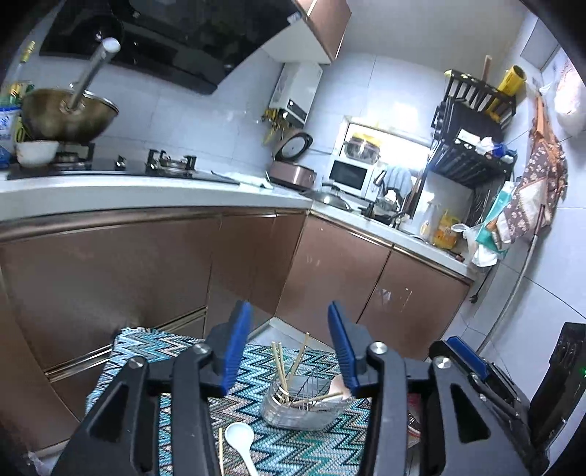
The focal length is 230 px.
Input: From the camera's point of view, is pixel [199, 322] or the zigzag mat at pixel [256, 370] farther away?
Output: pixel [199, 322]
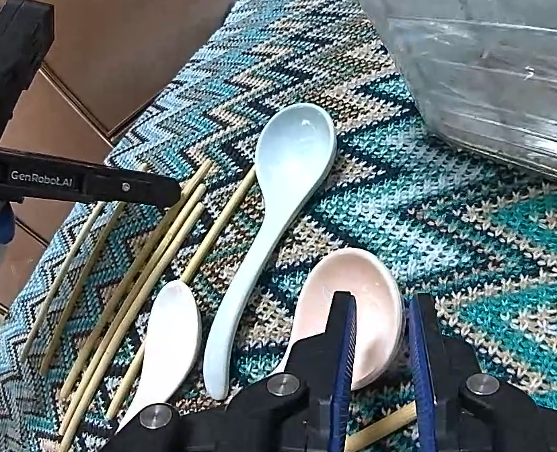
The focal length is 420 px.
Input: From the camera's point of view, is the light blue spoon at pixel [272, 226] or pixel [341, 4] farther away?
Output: pixel [341, 4]
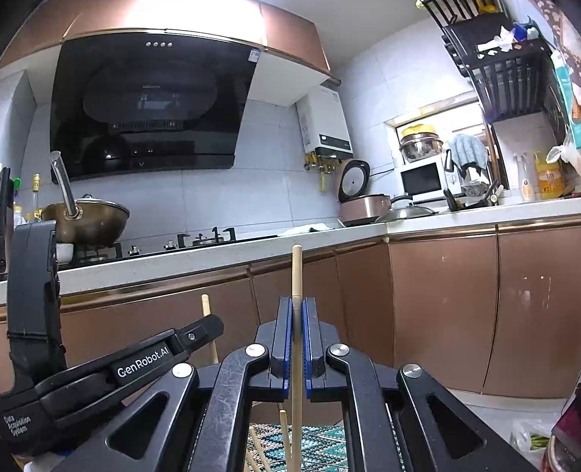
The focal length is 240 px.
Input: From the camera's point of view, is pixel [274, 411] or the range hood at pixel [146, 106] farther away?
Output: range hood at pixel [146, 106]
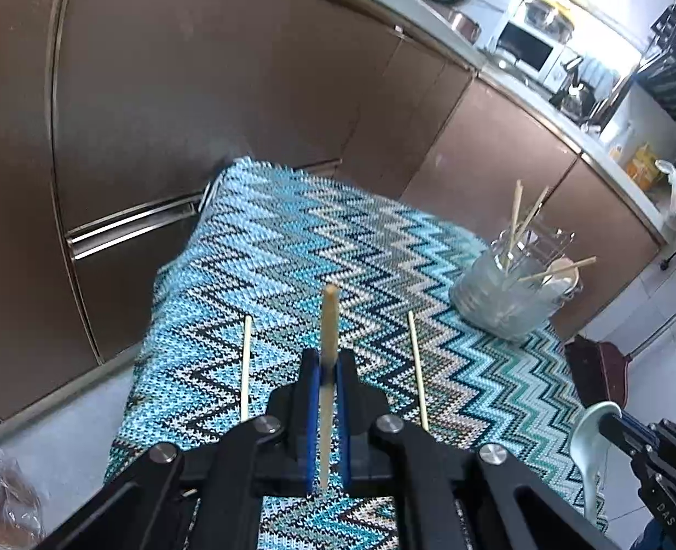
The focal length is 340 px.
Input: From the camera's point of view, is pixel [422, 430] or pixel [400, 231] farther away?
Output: pixel [400, 231]
